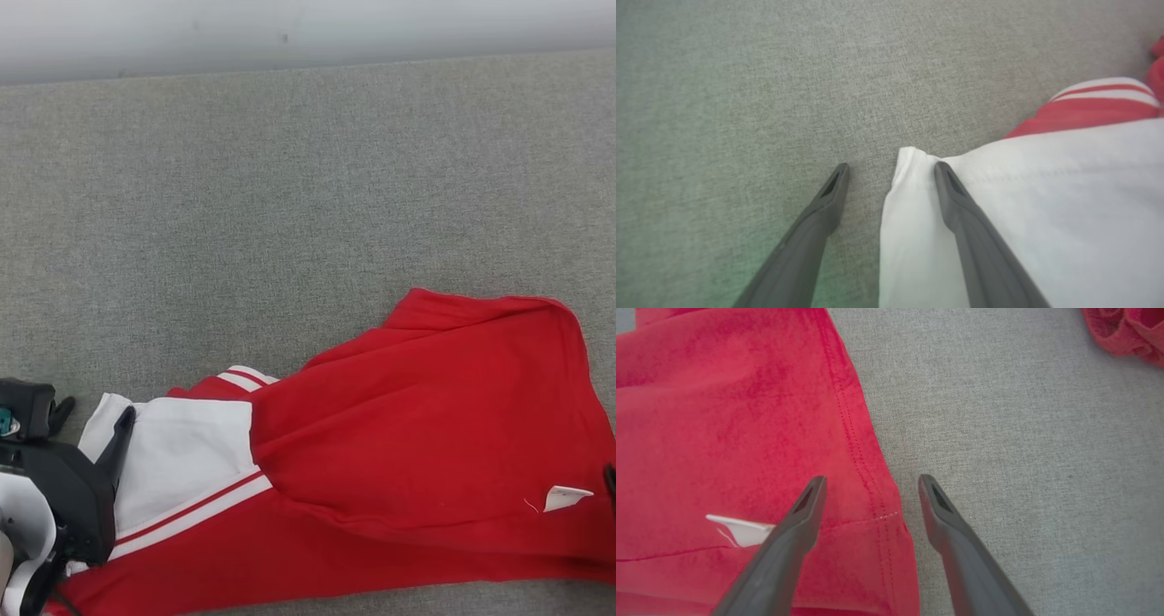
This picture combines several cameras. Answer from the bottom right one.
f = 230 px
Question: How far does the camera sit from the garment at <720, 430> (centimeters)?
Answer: About 14 cm

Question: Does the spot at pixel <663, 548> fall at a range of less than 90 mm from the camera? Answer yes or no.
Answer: No

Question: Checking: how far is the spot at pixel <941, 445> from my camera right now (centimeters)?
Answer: About 14 cm

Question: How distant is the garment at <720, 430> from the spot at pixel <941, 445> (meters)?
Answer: About 0.14 m

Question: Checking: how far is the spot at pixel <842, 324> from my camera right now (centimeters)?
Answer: About 17 cm

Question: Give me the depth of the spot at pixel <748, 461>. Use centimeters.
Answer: About 14 cm

